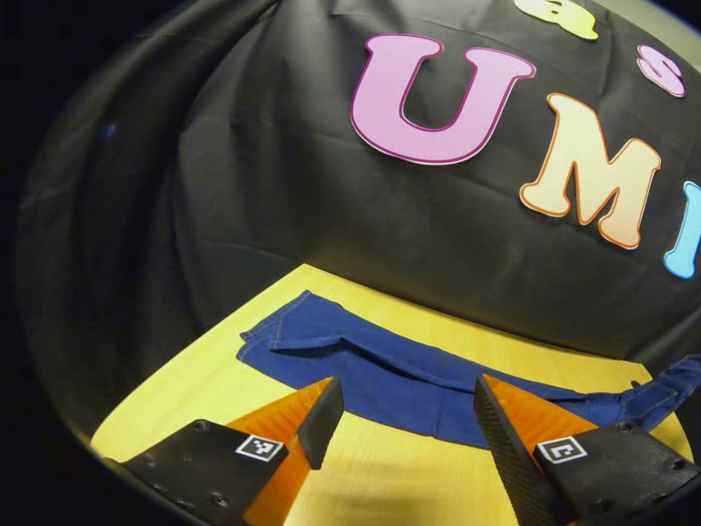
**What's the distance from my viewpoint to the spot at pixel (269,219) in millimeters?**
Depth: 586 mm.

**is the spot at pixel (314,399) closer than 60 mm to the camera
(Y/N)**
N

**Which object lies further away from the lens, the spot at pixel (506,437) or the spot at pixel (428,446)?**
It's the spot at pixel (428,446).

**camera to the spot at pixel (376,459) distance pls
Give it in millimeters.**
Approximately 242 mm.

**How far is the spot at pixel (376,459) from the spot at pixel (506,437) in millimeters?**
My estimate is 256 mm.

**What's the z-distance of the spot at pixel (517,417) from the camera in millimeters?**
Roughly 78 mm.

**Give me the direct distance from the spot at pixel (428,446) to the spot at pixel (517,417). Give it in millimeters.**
I'd say 266 mm.

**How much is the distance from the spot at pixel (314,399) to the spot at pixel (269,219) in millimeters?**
Somewhere around 530 mm.

